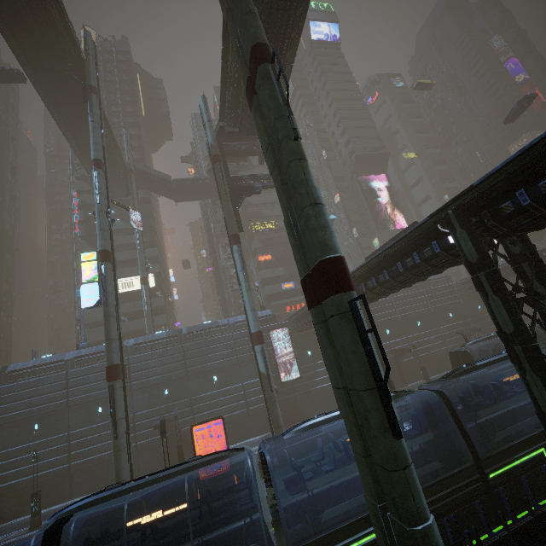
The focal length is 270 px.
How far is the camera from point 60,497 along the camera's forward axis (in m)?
26.0

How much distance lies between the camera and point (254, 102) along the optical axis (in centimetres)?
1132

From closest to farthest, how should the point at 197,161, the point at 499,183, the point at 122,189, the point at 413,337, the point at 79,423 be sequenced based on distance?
the point at 499,183 < the point at 79,423 < the point at 413,337 < the point at 122,189 < the point at 197,161

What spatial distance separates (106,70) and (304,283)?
250 ft

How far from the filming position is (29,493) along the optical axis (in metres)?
25.6

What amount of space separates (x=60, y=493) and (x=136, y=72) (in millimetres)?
80645

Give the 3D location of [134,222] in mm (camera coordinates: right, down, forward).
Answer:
(-19948, -7304, 39281)

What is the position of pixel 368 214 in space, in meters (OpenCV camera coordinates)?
(20.95, -12.76, 59.59)

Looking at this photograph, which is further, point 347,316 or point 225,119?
point 225,119

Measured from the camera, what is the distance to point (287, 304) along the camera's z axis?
1975 inches

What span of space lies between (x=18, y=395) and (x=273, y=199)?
4576cm

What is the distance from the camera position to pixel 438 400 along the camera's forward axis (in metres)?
12.0

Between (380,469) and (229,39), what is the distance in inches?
1020

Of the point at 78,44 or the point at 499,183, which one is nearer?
the point at 499,183

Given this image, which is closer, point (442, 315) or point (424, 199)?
point (442, 315)

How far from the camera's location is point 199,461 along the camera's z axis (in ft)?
32.6

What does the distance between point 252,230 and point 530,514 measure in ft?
150

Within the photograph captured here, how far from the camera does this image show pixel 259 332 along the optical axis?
22.3m

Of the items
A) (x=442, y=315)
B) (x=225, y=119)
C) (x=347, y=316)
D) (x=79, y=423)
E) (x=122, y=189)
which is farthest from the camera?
(x=122, y=189)

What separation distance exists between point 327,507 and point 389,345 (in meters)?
30.4

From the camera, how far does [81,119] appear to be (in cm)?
3406

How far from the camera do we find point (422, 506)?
6.24 metres

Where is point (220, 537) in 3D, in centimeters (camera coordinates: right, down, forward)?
(-201, 1012, 1046)
